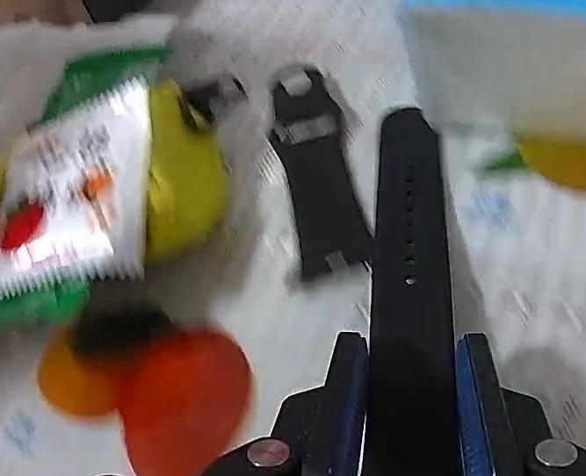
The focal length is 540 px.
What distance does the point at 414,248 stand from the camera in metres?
0.144

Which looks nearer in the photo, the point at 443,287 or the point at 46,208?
the point at 443,287

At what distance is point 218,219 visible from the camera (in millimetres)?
183

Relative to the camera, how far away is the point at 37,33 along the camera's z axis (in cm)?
22.2

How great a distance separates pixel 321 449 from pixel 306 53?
0.174m

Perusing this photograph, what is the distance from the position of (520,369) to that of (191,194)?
0.107 metres

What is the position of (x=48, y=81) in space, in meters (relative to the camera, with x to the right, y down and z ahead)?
(-0.111, -0.066, 0.216)

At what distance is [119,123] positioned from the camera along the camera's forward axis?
16.6cm

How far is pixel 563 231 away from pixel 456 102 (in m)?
0.053

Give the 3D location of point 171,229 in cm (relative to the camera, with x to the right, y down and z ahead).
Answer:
(-3.7, -0.2, 16.0)

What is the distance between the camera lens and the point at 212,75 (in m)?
0.226

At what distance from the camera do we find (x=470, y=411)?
8.8cm

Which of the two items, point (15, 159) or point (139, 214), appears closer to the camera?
point (139, 214)

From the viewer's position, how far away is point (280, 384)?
0.147 m

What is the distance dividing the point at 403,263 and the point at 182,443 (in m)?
0.082

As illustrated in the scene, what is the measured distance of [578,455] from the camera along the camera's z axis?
2.72 inches

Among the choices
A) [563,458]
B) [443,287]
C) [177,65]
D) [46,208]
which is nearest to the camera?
[563,458]
